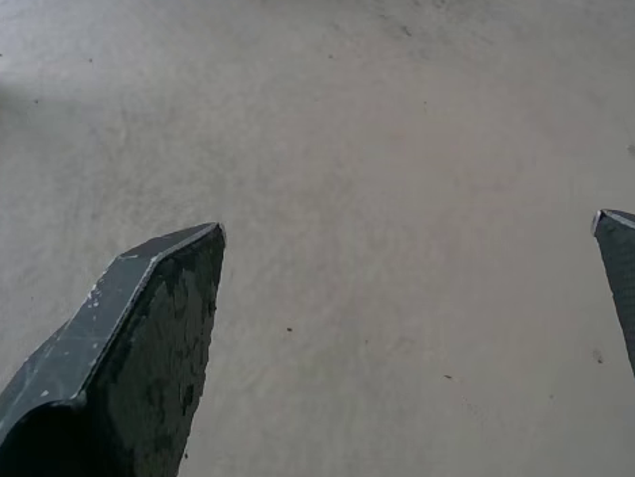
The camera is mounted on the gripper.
Point column 96, row 224 has a depth from the camera of 17.0 cm.
Between point column 252, row 96 and point column 125, row 232, the object deeper in the scene is point column 252, row 96.
The Euclidean distance from point column 65, row 225 to point column 122, row 107 measures 5.2 cm.
Measured in 3D, the distance from point column 96, row 224 to point column 125, row 232 is 0.9 cm.
The z-distance from the camera to point column 65, row 225 is 16.7 cm.
The z-distance from the camera to point column 622, row 182 is 23.9 cm.
Relative to the camera, point column 122, row 107 sits at a depth of 19.6 cm.
The camera depth at point column 217, row 136 is 19.9 cm.
